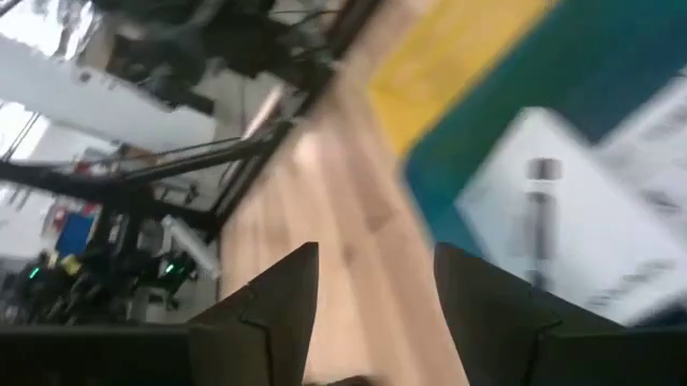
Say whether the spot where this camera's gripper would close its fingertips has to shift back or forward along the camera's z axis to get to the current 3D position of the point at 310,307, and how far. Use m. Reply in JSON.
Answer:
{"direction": "back", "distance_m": 0.018}

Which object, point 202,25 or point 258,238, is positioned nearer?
point 202,25

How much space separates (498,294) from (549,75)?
189 millimetres

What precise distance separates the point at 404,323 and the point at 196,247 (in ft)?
1.634

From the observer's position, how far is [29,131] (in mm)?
3664

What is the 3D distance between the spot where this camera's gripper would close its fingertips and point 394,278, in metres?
0.209

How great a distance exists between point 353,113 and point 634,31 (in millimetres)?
292

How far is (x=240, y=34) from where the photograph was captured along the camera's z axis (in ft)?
1.474

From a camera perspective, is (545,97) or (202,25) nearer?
(545,97)

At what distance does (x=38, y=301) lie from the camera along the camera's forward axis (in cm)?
64.0

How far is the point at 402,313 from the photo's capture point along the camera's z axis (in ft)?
0.951

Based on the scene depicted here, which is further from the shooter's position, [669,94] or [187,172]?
[187,172]

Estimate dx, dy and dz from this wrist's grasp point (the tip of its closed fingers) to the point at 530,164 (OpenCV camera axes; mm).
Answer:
(98, -37, 93)

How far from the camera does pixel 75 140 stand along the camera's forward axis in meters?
3.859

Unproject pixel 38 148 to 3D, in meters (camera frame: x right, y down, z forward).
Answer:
(-3.339, -0.516, 3.763)

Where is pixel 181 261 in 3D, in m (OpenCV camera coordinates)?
(-0.380, 0.152, 0.812)

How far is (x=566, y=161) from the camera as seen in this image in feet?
0.608

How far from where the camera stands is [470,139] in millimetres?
224

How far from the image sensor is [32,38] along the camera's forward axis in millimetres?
3615

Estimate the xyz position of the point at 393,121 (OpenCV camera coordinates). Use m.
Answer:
(0.041, -0.062, 0.293)

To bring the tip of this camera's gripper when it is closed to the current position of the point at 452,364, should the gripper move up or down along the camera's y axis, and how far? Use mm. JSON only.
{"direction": "down", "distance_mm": 99}

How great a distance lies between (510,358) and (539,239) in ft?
0.487

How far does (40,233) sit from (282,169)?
464.5 cm

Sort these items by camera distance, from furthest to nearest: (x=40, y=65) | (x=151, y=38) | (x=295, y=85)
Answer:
(x=40, y=65) > (x=295, y=85) > (x=151, y=38)

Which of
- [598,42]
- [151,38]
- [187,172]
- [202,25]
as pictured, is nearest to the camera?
[598,42]

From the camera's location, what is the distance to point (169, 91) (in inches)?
12.84

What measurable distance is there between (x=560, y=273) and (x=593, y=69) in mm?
131
